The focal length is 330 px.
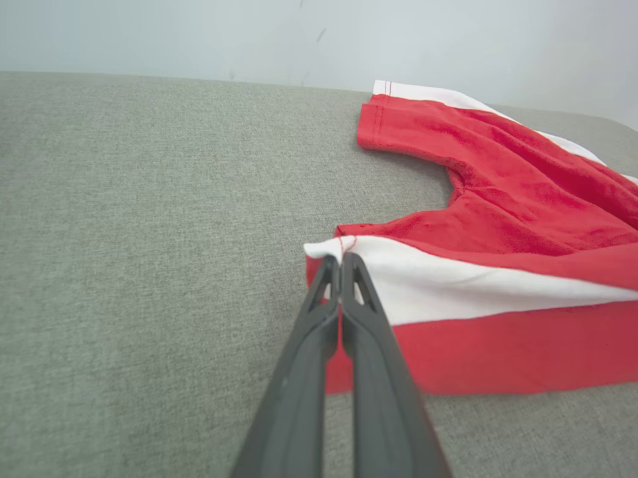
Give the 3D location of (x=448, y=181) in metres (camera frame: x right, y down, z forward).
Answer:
(0.091, -0.041, 0.225)

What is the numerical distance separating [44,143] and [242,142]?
108 mm

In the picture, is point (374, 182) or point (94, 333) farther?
point (374, 182)

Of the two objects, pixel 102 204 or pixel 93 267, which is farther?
pixel 102 204

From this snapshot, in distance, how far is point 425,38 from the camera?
1.529 ft

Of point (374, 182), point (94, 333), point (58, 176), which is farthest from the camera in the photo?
point (374, 182)

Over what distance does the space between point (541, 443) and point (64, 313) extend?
0.194 m

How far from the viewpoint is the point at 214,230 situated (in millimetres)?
160

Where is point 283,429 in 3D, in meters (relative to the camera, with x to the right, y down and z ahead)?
(-0.006, 0.030, 0.053)

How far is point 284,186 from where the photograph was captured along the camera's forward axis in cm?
18.9

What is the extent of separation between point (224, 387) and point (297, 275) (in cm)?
5.4

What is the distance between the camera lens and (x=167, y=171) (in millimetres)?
181

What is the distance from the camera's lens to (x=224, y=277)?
14.4 cm

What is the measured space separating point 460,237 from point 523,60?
55.3 cm

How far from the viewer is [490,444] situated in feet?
0.406

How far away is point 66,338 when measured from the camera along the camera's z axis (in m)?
0.118

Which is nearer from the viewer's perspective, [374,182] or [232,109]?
[374,182]

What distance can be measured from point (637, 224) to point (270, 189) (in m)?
0.270

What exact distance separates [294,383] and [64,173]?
0.175 m

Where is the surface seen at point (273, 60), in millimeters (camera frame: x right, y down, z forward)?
(-62, -242, 435)

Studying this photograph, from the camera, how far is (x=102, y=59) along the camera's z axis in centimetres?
38.0

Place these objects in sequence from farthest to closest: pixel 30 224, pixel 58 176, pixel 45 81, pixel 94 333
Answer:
pixel 45 81, pixel 58 176, pixel 30 224, pixel 94 333

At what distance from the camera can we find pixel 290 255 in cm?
15.7
